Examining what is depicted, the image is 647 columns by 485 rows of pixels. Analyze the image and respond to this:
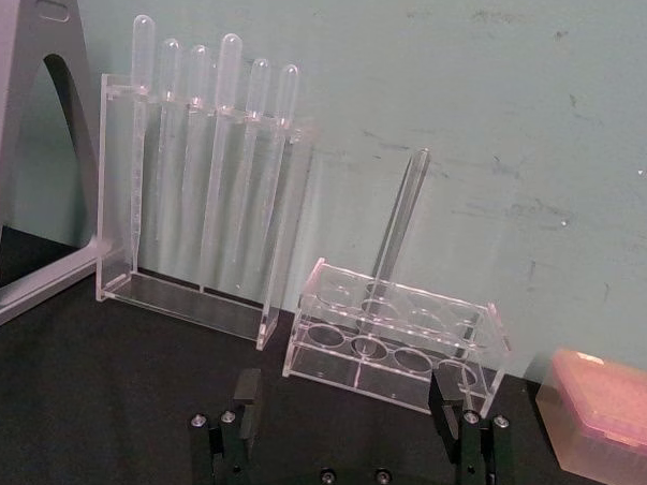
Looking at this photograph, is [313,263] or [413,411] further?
[313,263]

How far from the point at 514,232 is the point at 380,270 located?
4.69 inches

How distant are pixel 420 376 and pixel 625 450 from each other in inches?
5.56

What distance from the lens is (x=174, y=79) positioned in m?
0.32

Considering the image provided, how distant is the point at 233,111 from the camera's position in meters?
0.32

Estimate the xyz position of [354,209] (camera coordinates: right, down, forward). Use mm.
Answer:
(28, -29, 376)

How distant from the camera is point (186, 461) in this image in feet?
0.79

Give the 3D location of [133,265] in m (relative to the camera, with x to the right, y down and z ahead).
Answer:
(-0.180, 0.022, 0.401)

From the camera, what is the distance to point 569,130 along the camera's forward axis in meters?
0.32

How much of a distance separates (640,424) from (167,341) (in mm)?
343

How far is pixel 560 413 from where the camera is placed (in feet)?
1.03

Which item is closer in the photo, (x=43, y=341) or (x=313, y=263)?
(x=43, y=341)

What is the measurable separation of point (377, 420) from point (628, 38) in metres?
0.32

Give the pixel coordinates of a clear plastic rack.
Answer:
(395,339)

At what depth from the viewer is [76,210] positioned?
0.44m

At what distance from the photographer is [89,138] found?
0.36m

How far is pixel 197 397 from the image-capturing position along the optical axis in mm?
287

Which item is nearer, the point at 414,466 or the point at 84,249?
the point at 414,466
